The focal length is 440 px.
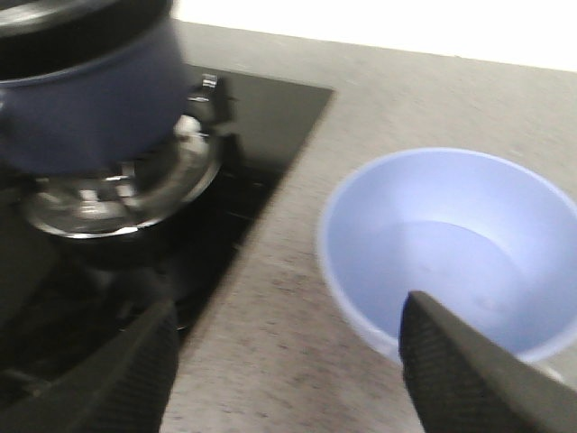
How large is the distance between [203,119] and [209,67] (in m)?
0.14

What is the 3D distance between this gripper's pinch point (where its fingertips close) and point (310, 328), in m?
0.18

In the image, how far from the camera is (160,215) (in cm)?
35.5

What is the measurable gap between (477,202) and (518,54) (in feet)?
0.86

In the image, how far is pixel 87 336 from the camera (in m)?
0.30

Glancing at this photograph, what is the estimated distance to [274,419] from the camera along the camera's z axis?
260 millimetres

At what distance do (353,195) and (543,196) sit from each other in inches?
4.48

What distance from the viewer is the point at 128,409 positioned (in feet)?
0.26

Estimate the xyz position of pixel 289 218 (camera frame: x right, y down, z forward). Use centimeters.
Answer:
(-0.2, 0.9, 36.0)

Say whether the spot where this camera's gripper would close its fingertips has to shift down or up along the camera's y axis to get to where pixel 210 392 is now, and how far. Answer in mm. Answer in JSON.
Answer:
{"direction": "down", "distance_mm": 82}

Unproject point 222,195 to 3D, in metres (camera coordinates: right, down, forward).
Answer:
(-0.060, -0.010, 0.379)

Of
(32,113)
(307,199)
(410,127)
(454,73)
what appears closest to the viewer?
(32,113)

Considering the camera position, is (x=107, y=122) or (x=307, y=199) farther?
(x=307, y=199)

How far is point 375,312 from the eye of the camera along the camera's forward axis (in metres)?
0.29

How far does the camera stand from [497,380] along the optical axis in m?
0.07

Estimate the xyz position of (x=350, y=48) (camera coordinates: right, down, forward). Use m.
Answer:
(0.070, -0.191, 0.533)

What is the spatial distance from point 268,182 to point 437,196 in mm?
142

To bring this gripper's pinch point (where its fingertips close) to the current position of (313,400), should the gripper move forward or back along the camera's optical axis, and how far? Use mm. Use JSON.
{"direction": "forward", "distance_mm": 148}

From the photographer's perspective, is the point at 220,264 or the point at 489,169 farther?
the point at 220,264

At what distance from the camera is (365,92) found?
18.48 inches

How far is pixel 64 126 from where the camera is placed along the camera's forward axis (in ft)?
0.92

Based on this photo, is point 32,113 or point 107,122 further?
point 107,122

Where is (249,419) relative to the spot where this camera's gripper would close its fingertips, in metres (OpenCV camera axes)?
(-0.026, 0.093, 0.143)

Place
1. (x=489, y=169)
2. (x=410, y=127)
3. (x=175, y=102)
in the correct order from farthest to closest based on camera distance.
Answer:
(x=410, y=127)
(x=175, y=102)
(x=489, y=169)

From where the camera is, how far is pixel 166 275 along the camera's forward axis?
327 mm

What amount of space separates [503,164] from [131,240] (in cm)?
27.6

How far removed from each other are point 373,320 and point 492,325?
73 mm
